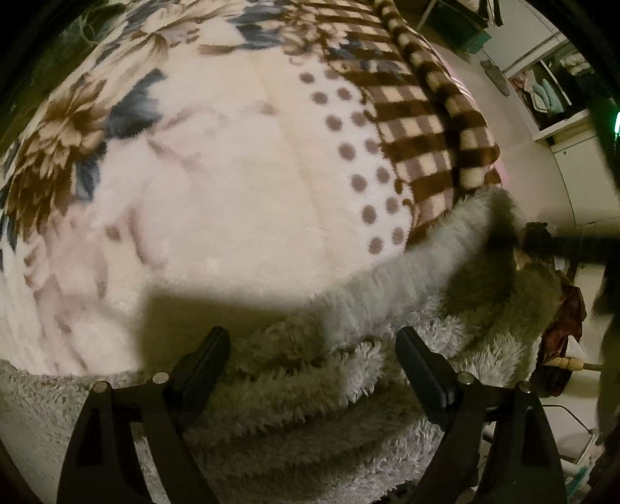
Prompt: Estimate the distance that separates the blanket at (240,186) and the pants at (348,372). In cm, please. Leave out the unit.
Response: 11.2

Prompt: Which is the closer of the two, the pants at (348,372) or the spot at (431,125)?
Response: pants at (348,372)

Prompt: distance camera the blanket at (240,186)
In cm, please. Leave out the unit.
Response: 11.5

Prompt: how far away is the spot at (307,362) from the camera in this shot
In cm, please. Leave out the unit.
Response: 11.5

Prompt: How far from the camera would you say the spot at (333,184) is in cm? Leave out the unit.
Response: 12.5

